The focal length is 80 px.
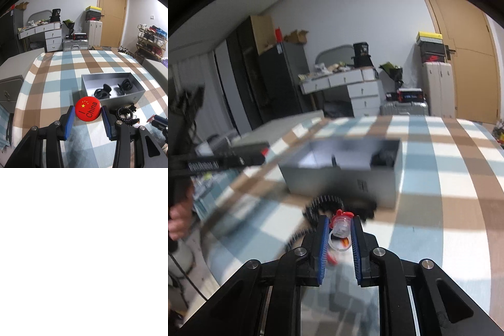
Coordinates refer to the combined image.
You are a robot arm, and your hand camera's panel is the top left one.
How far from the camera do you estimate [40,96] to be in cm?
24.2

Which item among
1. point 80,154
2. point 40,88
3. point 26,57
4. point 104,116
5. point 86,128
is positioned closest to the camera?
point 104,116

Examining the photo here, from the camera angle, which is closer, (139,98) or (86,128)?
(86,128)

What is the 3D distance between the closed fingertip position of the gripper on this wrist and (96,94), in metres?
0.11

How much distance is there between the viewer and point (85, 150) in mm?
134

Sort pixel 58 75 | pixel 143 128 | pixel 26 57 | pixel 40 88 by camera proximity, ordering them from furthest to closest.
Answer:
1. pixel 26 57
2. pixel 58 75
3. pixel 40 88
4. pixel 143 128

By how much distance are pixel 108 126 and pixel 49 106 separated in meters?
0.20

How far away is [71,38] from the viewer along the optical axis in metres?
1.33

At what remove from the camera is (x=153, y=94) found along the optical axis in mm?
261

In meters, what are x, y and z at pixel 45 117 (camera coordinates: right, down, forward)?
(-0.109, 0.091, 0.189)

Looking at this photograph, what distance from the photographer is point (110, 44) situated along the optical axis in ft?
7.04

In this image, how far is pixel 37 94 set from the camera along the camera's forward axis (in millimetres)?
246

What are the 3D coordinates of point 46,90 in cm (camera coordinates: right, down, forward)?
(-13.4, 2.1, 26.5)

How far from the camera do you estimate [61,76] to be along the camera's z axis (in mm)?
323

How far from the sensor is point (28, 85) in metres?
0.27

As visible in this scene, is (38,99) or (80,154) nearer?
(80,154)

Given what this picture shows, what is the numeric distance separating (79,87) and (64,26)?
1912mm

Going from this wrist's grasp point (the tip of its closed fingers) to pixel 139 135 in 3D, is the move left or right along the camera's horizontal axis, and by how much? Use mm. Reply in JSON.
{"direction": "right", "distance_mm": 47}

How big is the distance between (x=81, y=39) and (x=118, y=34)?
1.44 m

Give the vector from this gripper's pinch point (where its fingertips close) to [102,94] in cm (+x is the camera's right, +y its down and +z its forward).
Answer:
(4.6, -1.0, 9.4)

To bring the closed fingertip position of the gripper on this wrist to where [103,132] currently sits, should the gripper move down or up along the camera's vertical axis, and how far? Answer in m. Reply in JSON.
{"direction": "down", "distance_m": 0.077}

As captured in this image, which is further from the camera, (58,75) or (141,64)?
(141,64)

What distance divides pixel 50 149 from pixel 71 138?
0.14 metres

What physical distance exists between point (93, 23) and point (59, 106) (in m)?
1.65

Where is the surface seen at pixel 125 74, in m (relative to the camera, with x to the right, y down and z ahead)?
(0.149, -0.038, 0.258)

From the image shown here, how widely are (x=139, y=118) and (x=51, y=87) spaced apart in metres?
0.32

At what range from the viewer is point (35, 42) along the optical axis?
1.47m
